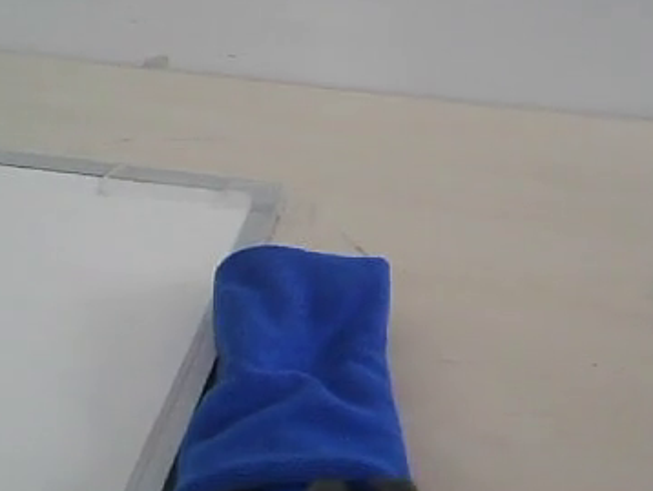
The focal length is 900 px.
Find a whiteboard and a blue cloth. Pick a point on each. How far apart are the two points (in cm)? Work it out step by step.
Whiteboard: at (2, 325), depth ≈ 42.3 cm
Blue cloth: at (298, 411), depth ≈ 34.1 cm
Gap across the image ≈ 14.8 cm
Depth gap = 42.3 - 34.1 = 8.2 cm
Straight-line distance = √(gap across the image² + depth gap²) = √(14.8² + 8.2²) = 16.9 cm
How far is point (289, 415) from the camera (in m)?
0.338
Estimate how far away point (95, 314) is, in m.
0.434
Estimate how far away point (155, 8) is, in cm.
65.6
